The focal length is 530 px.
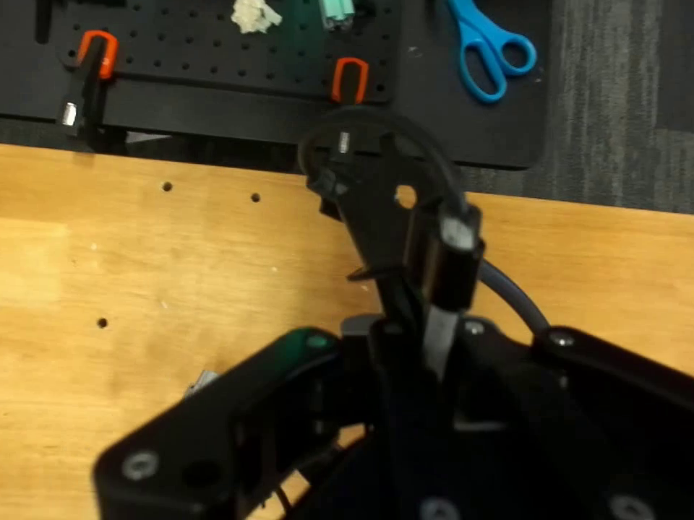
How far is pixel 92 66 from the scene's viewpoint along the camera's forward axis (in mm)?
447

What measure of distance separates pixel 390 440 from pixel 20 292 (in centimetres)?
48.0

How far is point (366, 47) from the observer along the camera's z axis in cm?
49.5

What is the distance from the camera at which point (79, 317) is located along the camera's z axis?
460mm

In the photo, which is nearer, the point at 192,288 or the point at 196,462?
the point at 196,462

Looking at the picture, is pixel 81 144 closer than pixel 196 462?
No

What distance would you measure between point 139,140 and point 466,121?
308 millimetres

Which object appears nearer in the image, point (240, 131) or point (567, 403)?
point (567, 403)

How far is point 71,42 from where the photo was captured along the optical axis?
472 mm

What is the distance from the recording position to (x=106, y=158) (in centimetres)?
47.9

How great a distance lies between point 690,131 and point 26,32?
5.080 ft

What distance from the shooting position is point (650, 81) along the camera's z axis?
146.1 cm

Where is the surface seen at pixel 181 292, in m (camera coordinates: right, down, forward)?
(-0.150, 0.030, 0.471)

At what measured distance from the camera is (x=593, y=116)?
142.8cm

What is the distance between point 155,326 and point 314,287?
0.147 m

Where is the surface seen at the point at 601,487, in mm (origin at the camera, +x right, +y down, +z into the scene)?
(34, 31, 74)

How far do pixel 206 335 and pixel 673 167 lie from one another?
140.2 centimetres

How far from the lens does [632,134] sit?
56.48 inches

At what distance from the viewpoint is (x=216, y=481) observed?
0.084m

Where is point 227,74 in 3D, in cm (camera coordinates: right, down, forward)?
(-11.0, -17.0, 48.1)

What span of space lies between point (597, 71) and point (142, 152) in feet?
4.375
